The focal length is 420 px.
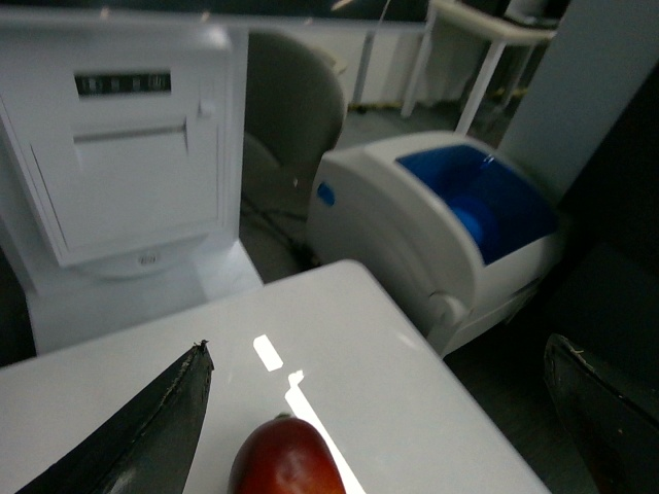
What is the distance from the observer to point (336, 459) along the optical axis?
27.3 cm

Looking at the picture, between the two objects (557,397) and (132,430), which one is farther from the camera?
(557,397)

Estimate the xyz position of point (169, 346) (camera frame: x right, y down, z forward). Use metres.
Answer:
(-0.122, 0.064, 0.295)

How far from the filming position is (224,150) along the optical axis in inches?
12.67

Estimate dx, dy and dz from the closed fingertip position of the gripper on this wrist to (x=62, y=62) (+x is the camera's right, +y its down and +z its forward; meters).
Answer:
(-0.158, -0.127, 0.121)

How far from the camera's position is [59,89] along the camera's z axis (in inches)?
8.91

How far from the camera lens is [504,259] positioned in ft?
1.16

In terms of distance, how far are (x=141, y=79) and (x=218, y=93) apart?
55 mm

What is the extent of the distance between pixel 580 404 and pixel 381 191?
304 mm

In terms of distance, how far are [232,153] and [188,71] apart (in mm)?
71

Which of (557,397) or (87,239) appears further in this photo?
(87,239)

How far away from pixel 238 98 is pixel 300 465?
239 millimetres

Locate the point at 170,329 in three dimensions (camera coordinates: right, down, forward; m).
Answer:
(-0.122, 0.053, 0.298)

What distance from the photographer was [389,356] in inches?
13.50

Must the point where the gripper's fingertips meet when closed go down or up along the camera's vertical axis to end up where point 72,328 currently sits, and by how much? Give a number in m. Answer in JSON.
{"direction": "down", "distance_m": 0.036}

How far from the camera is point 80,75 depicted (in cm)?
23.1

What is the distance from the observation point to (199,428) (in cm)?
9.2

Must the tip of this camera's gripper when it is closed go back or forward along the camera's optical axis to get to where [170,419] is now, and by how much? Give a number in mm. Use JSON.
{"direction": "back", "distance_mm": 22}

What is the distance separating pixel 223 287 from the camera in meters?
0.40

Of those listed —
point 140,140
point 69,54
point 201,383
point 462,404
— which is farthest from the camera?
point 462,404

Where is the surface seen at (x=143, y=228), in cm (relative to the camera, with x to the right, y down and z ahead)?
(-15.0, -2.1, 31.5)

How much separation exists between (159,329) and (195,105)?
6.24 inches

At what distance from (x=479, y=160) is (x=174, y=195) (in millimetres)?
300

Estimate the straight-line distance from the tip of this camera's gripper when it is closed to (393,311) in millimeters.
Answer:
256

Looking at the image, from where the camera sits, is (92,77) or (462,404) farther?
(462,404)

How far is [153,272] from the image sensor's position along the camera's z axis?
1.179 feet

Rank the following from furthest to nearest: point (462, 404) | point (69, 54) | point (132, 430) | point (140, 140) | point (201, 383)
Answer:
point (462, 404) > point (140, 140) > point (69, 54) > point (201, 383) > point (132, 430)
